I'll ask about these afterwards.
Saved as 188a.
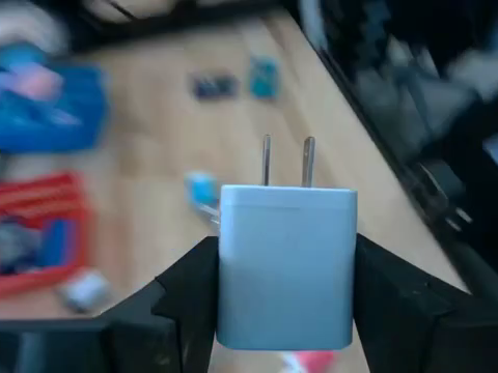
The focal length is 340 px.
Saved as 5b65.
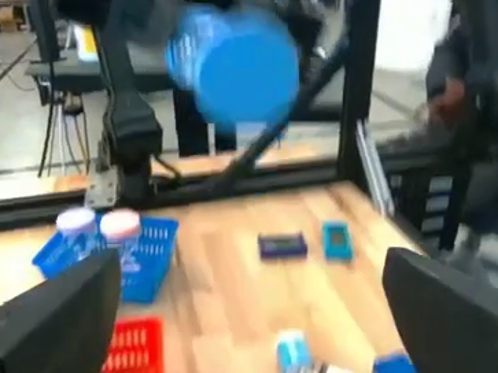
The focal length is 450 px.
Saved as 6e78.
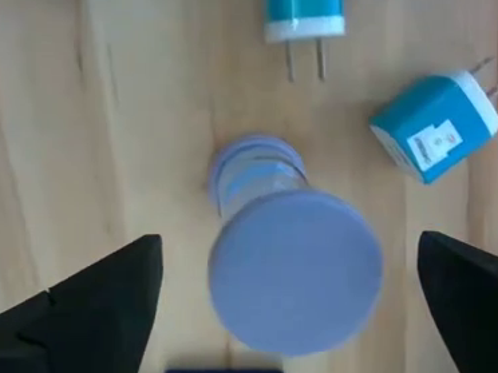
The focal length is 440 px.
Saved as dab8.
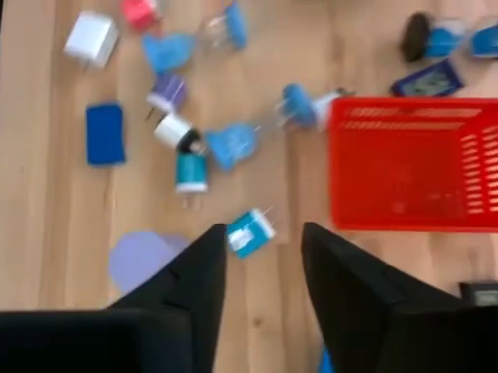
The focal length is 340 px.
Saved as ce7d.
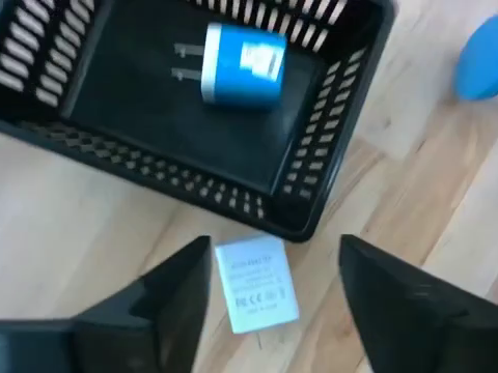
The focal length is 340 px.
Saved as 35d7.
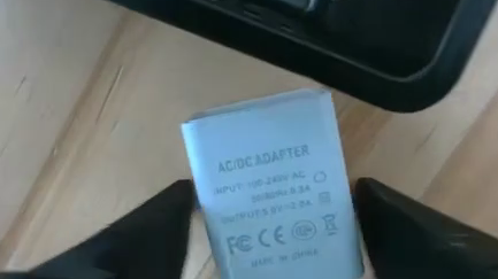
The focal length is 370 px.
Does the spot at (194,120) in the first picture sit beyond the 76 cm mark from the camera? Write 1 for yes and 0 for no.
0
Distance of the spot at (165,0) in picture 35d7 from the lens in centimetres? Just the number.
4.5
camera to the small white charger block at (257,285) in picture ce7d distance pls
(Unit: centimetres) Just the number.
17.0
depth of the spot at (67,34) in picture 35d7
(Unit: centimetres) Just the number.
9.6
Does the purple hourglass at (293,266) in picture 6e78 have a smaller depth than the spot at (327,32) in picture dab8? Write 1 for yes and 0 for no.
1
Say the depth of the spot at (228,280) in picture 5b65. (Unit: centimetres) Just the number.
55.6
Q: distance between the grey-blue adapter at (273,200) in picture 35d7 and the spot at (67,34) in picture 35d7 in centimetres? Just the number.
6.9
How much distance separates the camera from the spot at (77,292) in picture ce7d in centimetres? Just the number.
18.9
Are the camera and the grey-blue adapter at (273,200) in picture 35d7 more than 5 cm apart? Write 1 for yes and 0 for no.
1
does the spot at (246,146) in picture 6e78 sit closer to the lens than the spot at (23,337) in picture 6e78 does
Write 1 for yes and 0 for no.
0
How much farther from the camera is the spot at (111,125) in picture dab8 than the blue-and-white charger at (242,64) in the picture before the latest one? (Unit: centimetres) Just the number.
17.8
